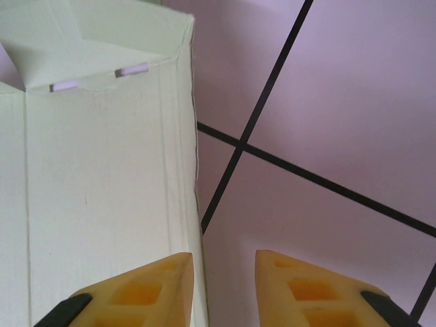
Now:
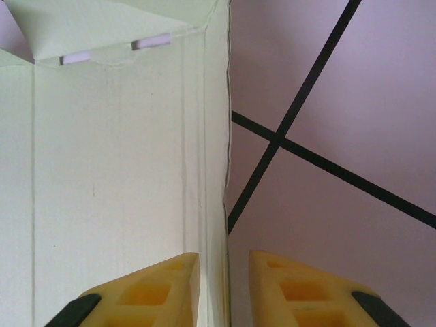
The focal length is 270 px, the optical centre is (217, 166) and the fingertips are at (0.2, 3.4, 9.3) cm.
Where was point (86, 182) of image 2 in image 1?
[78, 193]
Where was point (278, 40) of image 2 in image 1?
[236, 66]
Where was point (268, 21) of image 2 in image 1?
[226, 52]
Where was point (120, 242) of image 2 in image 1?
[113, 244]
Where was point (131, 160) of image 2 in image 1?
[118, 171]
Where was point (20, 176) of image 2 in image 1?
[14, 193]
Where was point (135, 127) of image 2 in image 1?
[121, 142]
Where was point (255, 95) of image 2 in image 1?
[219, 110]
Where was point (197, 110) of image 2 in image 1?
[172, 124]
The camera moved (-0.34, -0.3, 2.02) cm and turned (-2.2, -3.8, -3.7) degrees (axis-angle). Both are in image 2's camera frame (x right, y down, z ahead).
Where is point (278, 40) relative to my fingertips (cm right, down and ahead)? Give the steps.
Same point in image 1: (236, 66)
Lens distortion: small, but there's too little parallax to triangulate reliably
Depth by eye: about 10.9 cm
Right of the camera = (x - centre x) * depth / focal length = (278 - 217) * 10.9 / 270 = 2.5 cm
Down from the camera = (y - centre y) * depth / focal length = (40 - 166) * 10.9 / 270 = -5.1 cm
From the fingertips = (right, down, depth) - fingertips = (2.5, -5.1, 10.9) - (0.2, 3.4, 9.3) = (2.3, -8.5, 1.6) cm
Would the fingertips close on that exact spot? no
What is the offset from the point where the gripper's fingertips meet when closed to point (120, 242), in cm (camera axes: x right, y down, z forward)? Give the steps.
Same point in image 1: (113, 244)
Lens distortion: small
With the camera's turn undone = (113, 244) rotated by (2.2, 3.8, 3.7) degrees = (130, 225)
Shift in y = 225 - 242 = -17 px
Pixels from centre = 225 - 166 = 59 px
Depth = (focal length * move down - pixels from centre * move ahead) / shift = (270 * (-0.3) - 59 * 2.02) / (-17) = (-81 - 119.18) / (-17) = -200.18 / (-17) = 11.8 cm
Right of the camera = (x - centre x) * depth / focal length = (120 - 217) * 11.8 / 270 = -4.2 cm
Down from the camera = (y - centre y) * depth / focal length = (242 - 166) * 11.8 / 270 = 3.3 cm
From the fingertips = (right, down, depth) - fingertips = (-4.2, 3.3, 11.8) - (0.2, 3.4, 9.3) = (-4.4, -0.1, 2.5) cm
Would the fingertips close on that exact spot? no
